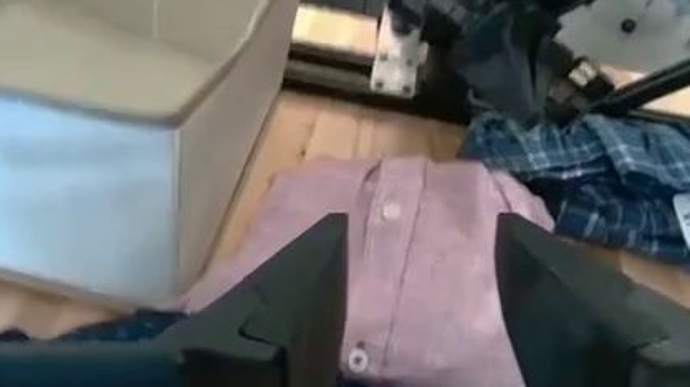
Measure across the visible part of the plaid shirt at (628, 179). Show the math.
True size ≈ 12.2 cm
Endpoints: (610, 244), (646, 122)
Size in pixels = √((646 − 610)² + (244 − 122)²) = 127 px
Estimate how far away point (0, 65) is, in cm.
49.3
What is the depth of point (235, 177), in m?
0.451
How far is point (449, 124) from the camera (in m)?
0.605
